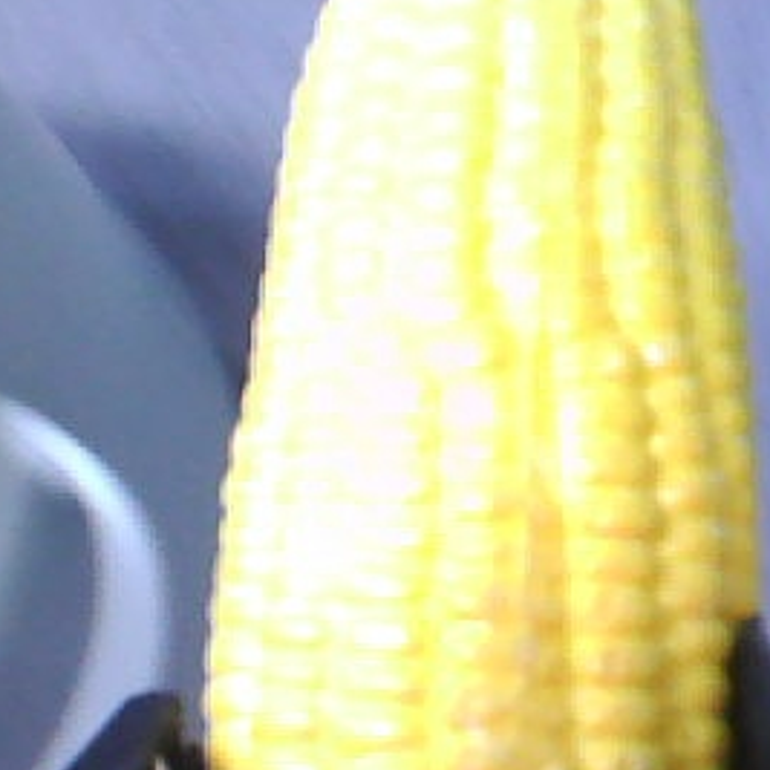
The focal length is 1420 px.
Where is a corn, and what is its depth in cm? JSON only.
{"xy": [488, 572], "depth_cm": 9.1}
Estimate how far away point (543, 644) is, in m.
0.09
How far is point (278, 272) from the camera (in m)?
0.11
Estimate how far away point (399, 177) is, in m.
0.10
